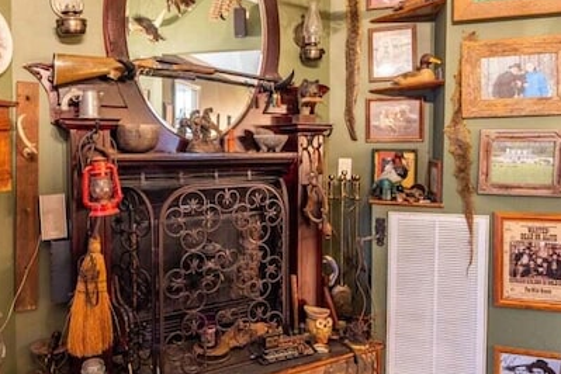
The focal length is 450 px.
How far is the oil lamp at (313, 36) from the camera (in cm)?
281.6
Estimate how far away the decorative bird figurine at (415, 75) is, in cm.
251.6
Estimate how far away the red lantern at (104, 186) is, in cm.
174.6
